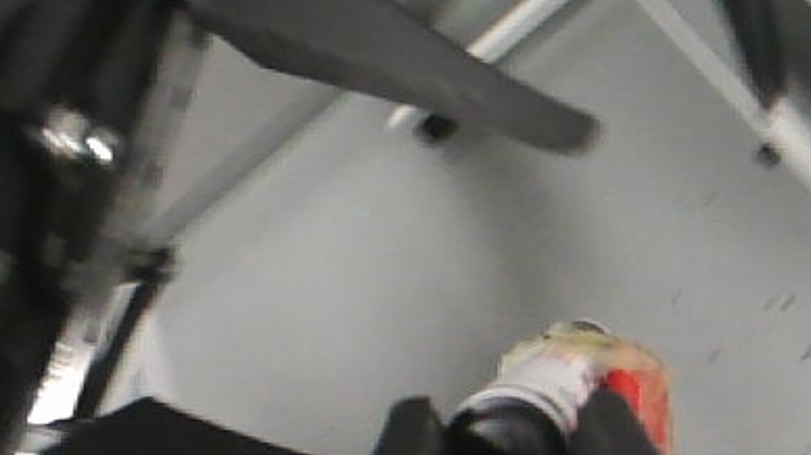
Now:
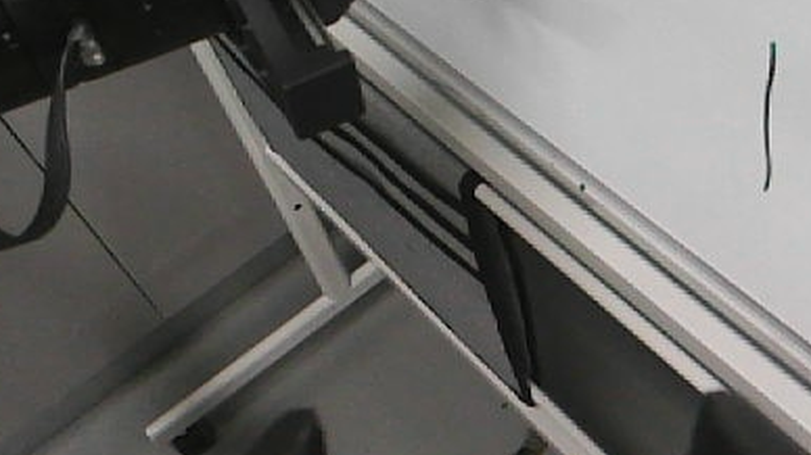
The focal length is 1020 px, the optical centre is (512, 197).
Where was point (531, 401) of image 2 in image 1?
[774, 114]
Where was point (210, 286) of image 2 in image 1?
out of view
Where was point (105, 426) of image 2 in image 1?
[355, 103]
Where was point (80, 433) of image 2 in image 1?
[333, 108]
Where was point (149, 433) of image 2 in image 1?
[394, 112]
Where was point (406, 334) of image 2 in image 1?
[647, 18]
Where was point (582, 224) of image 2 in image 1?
out of view
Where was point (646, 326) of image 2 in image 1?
out of view
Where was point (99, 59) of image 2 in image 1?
moved
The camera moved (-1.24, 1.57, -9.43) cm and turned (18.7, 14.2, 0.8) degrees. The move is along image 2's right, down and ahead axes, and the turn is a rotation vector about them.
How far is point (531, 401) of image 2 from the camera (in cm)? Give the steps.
Same point in image 1: (774, 114)
Lens distortion: small
With the camera's turn undone = (774, 114) rotated by (-18.7, -14.2, -0.8) degrees = (518, 449)
Parallax in y = 449 - 401 = 48 px
Pixels from centre = 449 - 197 = 252 px
Depth = (focal length · move down - pixels from centre · move ahead) / parallax = (1020 · 1.57 - 252 · (-9.43)) / 48 = (1601.4 - (-2376.36)) / 48 = 3977.76 / 48 = 82.9 cm
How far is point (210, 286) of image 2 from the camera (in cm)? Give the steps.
Same point in image 1: out of view, so can't triangulate
Depth ≈ 141.0 cm
